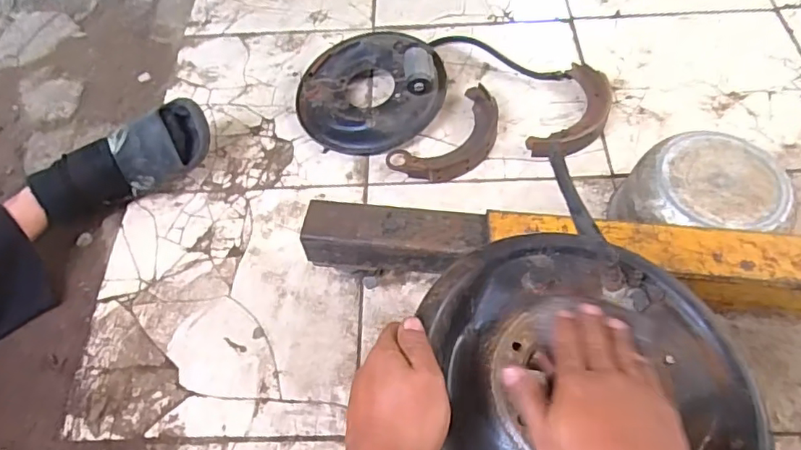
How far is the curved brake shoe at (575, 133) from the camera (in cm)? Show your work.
Edges: (590, 66), (536, 157)
True size parallel to the image plane ≈ 18.5 cm
Size in pixels = √((590 - 536)² + (157 - 66)²) = 106 px
Focal length ≈ 560 px
Distance from the camera = focal length × true size / size in pixels = 560 × 18.5 / 106 = 97.7 cm
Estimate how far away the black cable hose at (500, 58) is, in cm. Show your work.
Edges: (439, 38), (570, 78)
True size parallel to the image plane ≈ 26.3 cm
Size in pixels = √((570 - 439)² + (78 - 38)²) = 137 px
Distance from the camera = focal length × true size / size in pixels = 560 × 26.3 / 137 = 107.5 cm
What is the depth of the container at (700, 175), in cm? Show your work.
Edges: (609, 200), (794, 214)
True size parallel to the image plane ≈ 27.0 cm
Size in pixels = √((794 - 609)² + (214 - 200)²) = 186 px
Distance from the camera = focal length × true size / size in pixels = 560 × 27.0 / 186 = 81.3 cm
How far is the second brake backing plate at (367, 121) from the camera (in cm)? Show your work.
Edges: (296, 93), (446, 93)
True size parallel to the image plane ≈ 27.1 cm
Size in pixels = 446 - 296 = 150 px
Distance from the camera = focal length × true size / size in pixels = 560 × 27.1 / 150 = 101.2 cm
